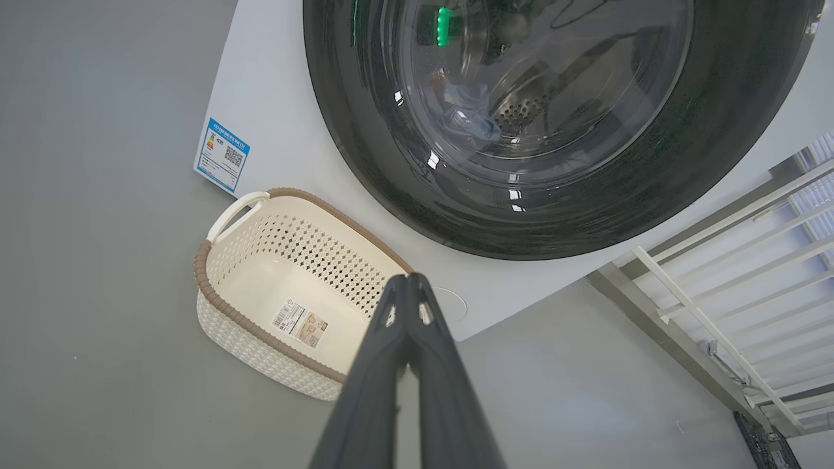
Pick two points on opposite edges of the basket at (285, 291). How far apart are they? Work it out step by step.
Physical size ≈ 23.8 cm
Endpoints: (245, 361), (334, 209)
Apparent size = √((334 - 245)² + (361 - 209)²) = 176 px
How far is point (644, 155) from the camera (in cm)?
35.5
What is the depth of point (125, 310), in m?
0.379
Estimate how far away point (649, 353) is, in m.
1.337
